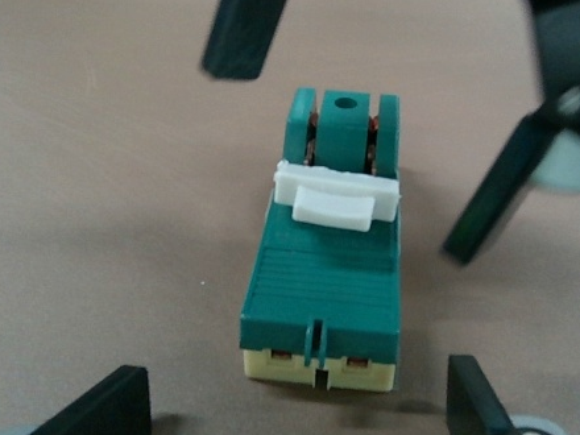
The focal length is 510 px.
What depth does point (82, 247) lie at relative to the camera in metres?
0.202

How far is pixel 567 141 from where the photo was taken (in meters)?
0.113

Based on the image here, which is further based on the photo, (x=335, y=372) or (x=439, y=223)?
(x=439, y=223)

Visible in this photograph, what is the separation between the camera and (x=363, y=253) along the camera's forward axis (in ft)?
0.504

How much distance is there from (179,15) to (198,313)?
29.7cm

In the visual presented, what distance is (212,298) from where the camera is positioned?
18.1 cm

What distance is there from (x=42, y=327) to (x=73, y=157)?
4.01 inches

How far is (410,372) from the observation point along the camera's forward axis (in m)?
0.156

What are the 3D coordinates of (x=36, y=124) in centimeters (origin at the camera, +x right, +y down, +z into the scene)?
(-13.1, -4.8, 27.2)

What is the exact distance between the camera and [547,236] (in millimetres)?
201

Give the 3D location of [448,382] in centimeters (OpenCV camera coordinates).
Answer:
(4.5, 4.7, 14.4)

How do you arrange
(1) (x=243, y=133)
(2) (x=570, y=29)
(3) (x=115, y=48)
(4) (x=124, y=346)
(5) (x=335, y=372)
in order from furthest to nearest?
1. (3) (x=115, y=48)
2. (1) (x=243, y=133)
3. (4) (x=124, y=346)
4. (5) (x=335, y=372)
5. (2) (x=570, y=29)

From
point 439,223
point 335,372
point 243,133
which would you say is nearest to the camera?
point 335,372

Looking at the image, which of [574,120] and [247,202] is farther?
[247,202]

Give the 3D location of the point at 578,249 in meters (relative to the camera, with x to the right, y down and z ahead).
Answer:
(0.115, 0.013, 0.195)

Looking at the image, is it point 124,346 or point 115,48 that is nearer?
point 124,346

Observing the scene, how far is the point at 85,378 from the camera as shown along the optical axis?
15.9 centimetres

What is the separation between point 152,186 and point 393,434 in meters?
0.146

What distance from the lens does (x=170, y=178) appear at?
235mm

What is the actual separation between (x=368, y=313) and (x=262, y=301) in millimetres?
29

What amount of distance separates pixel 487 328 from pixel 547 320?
0.022m

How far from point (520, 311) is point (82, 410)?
0.137 m

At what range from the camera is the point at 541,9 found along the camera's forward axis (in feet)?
0.350
